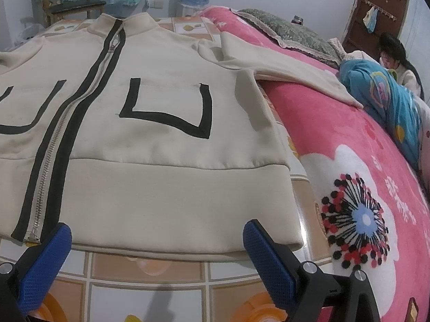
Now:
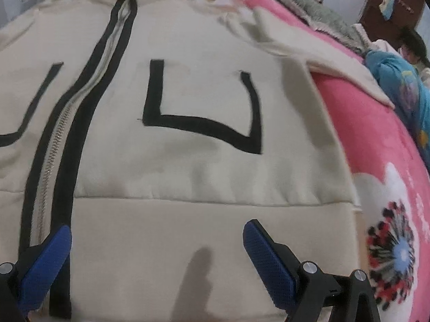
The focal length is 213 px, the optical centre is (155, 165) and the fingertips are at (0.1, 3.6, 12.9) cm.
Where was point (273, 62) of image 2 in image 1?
[230, 75]
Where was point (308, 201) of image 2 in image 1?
[244, 166]
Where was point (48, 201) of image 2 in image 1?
[50, 166]
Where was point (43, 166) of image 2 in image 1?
[48, 144]
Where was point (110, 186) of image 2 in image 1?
[94, 153]
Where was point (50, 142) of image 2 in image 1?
[54, 130]
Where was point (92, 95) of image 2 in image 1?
[85, 100]
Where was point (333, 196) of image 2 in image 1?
[266, 161]
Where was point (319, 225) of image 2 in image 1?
[256, 183]
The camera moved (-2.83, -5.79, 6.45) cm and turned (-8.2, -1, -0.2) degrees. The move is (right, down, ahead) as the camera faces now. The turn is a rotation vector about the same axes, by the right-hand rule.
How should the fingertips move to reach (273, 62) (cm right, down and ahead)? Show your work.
In image 1: (230, 75)
Lens distortion: too large to triangulate
Estimated depth ≈ 22.8 cm
Right of the camera ≈ 15.9 cm
Down from the camera ≈ -13.8 cm
From the fingertips = (right, down, depth) - fingertips = (15.9, -13.8, 22.8) - (0.1, 3.6, 12.9) = (15.8, -17.4, 9.9) cm
Between the fingers? no
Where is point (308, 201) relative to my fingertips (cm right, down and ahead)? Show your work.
In image 1: (244, 166)
Lens distortion: too large to triangulate
Estimated depth ≈ 14.9 cm
Right of the camera ≈ 13.5 cm
Down from the camera ≈ 3.2 cm
From the fingertips = (right, down, depth) - fingertips = (13.5, 3.2, 14.9) - (0.1, 3.6, 12.9) = (13.4, -0.4, 2.0) cm
Between the fingers? no
